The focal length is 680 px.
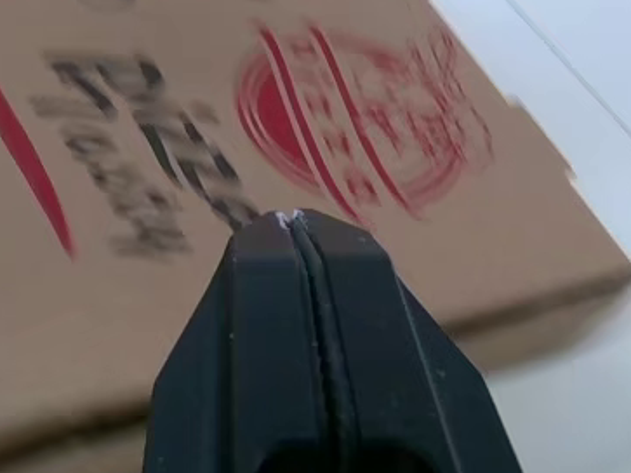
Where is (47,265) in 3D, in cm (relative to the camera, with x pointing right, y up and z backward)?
(-6.1, -0.7, -15.2)

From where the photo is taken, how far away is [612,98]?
31.0 cm

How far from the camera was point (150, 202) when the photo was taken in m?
0.169

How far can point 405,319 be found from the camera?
2.75 inches

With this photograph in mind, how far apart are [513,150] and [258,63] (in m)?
0.083

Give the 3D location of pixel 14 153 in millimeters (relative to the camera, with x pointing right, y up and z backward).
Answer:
(-77, 21, -167)

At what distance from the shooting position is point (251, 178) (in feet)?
0.601

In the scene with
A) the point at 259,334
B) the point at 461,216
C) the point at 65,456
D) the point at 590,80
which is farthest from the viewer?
the point at 590,80

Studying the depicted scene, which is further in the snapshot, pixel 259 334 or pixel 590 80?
pixel 590 80

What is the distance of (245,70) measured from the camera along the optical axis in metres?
0.207

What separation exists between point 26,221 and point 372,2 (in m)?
0.148

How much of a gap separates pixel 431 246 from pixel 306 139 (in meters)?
0.046

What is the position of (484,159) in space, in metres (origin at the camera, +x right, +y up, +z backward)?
(0.050, 0.023, -0.209)

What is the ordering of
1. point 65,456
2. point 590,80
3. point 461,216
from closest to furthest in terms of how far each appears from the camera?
point 65,456 → point 461,216 → point 590,80

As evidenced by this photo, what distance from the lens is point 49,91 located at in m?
0.181

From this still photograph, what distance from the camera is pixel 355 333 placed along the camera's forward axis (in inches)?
2.61

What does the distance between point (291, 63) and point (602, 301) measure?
0.374ft

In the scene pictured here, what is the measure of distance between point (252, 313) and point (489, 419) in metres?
0.024

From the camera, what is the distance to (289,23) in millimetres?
225

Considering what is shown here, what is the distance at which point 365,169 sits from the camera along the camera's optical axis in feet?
0.644

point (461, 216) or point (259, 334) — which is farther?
point (461, 216)

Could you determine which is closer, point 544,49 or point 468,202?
point 468,202

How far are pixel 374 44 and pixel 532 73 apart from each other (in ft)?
0.369
